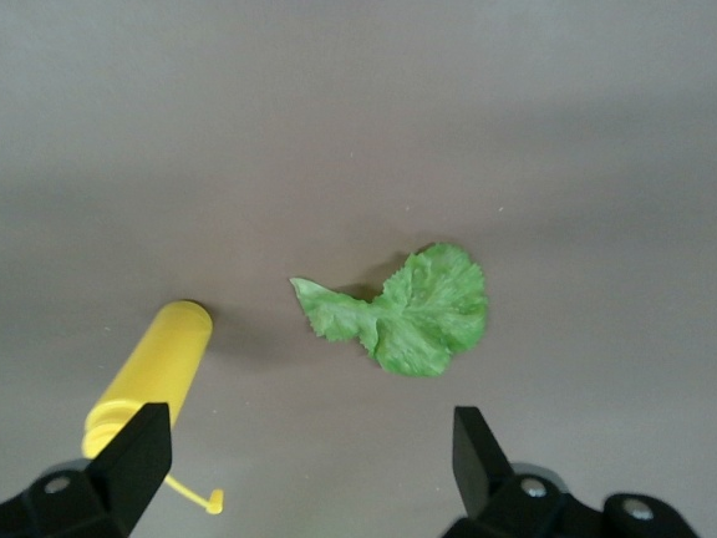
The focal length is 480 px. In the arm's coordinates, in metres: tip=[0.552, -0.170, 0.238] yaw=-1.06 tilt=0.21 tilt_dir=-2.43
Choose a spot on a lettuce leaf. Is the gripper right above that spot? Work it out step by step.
Lettuce leaf: at (400, 310)
Going straight down, the gripper lands at: (318, 221)
Gap right in the image ≈ 0.066 m
Gap up in the image ≈ -0.075 m
Image right, in the arm's axes = (cos(yaw), sin(yaw)) = (cos(-1.06), sin(-1.06)) = (0.489, -0.872)
Image up, in the arm's axes = (-sin(yaw), cos(yaw)) = (0.872, 0.489)
Move = gap right × image right + gap up × image up = 0.066 × (0.489, -0.872) + (-0.075) × (0.872, 0.489) = (-0.033, -0.094) m
Goal = tip + move = (0.552, -0.170) + (-0.033, -0.094) = (0.519, -0.264) m
Length of the move = √((-0.033)² + (-0.094)²) = 0.100 m
Lined up (within 0.02 m)? 0.100 ≥ 0.02, so no
